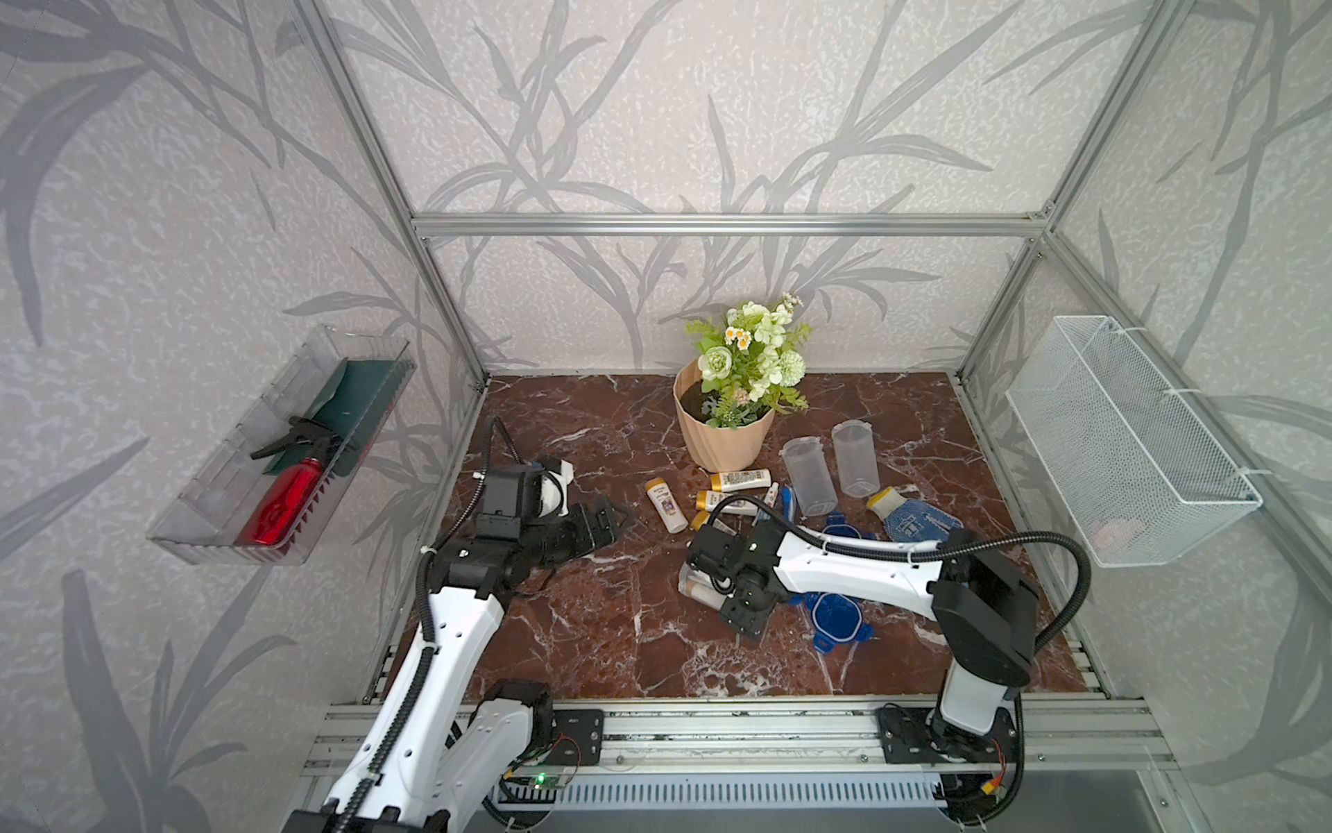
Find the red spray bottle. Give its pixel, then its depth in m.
(284, 505), 0.596 m
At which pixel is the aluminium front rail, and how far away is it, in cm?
(626, 739), 76.1 cm
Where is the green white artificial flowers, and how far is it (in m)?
(757, 362), 0.861 m
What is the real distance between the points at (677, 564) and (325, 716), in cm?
57.9
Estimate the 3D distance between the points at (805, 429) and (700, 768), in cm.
66.4
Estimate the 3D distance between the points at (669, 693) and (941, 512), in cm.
60.3
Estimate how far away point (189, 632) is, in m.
0.574
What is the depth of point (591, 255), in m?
1.030
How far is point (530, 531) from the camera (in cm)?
61.7
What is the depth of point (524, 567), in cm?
56.4
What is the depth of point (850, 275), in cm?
107.7
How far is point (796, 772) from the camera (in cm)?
73.4
